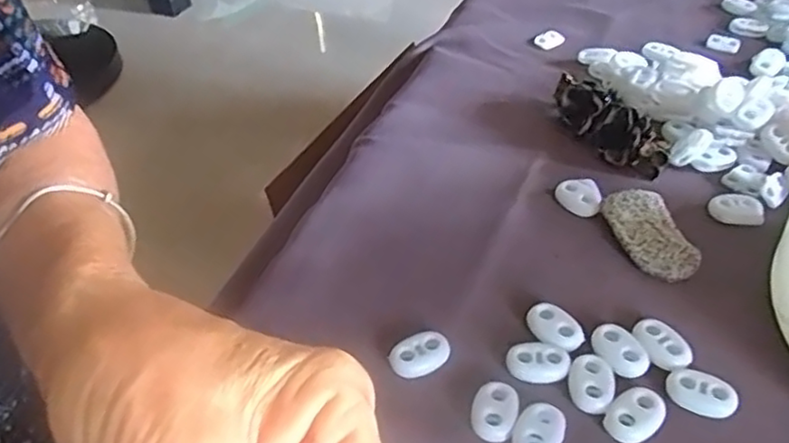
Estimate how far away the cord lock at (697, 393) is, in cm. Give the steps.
Edges: (665, 381), (738, 405)
True size ≈ 2.6 cm
Apparent size = sqrt((738 - 665)^2 + (405 - 381)^2) = 77 px
Focal length ≈ 660 px
Distance from the camera = focal length * true size / apparent size = 660 * 2.6 / 77 = 22.3 cm
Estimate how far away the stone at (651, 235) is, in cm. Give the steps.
Edges: (619, 191), (683, 280)
True size ≈ 4.7 cm
Apparent size = sqrt((683 - 619)^2 + (280 - 191)^2) = 110 px
Distance from the camera = focal length * true size / apparent size = 660 * 4.7 / 110 = 28.2 cm
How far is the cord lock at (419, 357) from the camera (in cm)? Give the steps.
Edges: (391, 369), (448, 341)
True size ≈ 2.3 cm
Apparent size = sqrt((448 - 391)^2 + (369 - 341)^2) = 64 px
Distance from the camera = focal length * true size / apparent size = 660 * 2.3 / 64 = 23.7 cm
